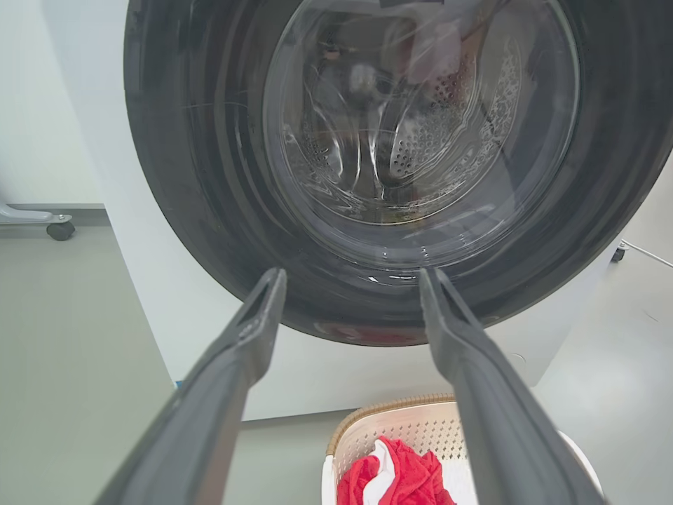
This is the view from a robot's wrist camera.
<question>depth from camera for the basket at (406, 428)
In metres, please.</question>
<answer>About 0.461 m.</answer>
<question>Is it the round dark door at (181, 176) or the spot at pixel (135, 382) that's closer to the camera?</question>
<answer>The round dark door at (181, 176), by the look of it.</answer>
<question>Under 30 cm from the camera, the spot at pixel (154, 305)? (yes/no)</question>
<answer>No.</answer>
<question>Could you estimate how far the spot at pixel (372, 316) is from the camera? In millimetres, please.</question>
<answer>Looks like 401 mm.</answer>
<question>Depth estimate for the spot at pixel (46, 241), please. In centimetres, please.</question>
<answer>Estimated at 96.8 cm.</answer>
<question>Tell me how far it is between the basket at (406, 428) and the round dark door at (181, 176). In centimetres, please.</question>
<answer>41.8 cm or so.</answer>
